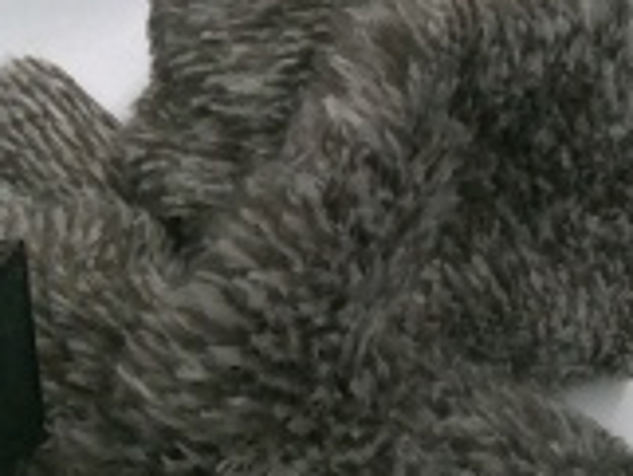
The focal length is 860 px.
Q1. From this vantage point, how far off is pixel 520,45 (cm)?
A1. 9.7 cm

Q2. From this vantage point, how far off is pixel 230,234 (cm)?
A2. 8.1 cm

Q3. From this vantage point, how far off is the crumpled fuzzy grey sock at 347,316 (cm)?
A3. 8.2 cm

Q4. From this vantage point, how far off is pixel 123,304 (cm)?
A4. 10.3 cm

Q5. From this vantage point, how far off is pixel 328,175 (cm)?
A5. 8.2 cm

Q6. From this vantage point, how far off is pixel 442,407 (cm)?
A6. 9.6 cm

